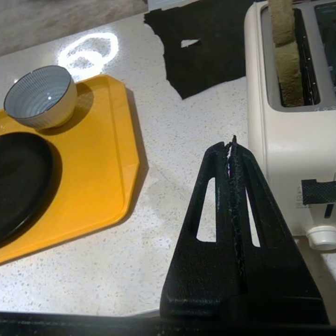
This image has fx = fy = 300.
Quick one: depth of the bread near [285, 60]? 22.8 centimeters
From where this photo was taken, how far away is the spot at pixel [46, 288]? 38.9 centimeters
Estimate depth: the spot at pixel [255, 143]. 22.9 centimeters
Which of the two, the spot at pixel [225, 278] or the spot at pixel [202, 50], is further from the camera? the spot at pixel [202, 50]
